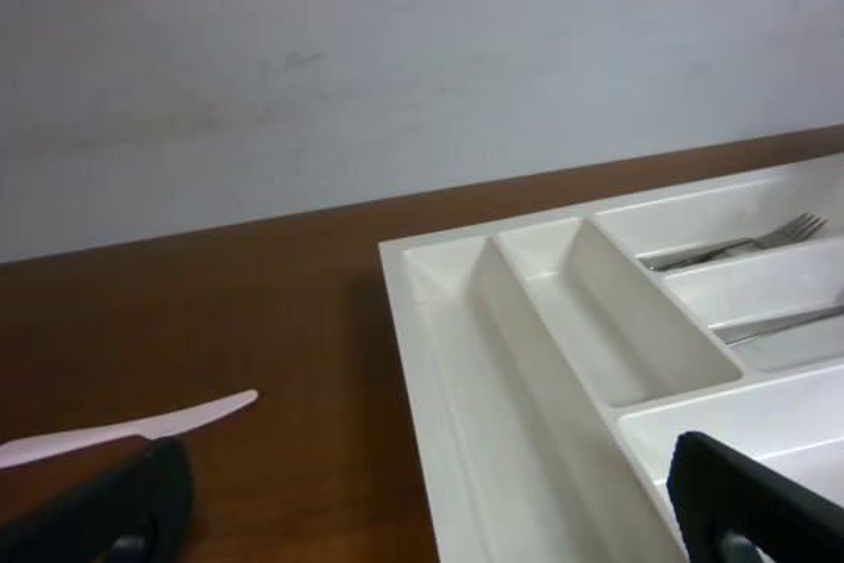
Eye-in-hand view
Suppose a fan blew on the tray near (569, 365) from the side that faces away from the centre of the picture. Which way would it get pushed, right or left? Return JSON.
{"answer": "left"}
If you cut the photo in half but wanted to keep the part of the tray near (569, 365), which half would you throw away, right or left? Return JSON.
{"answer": "left"}
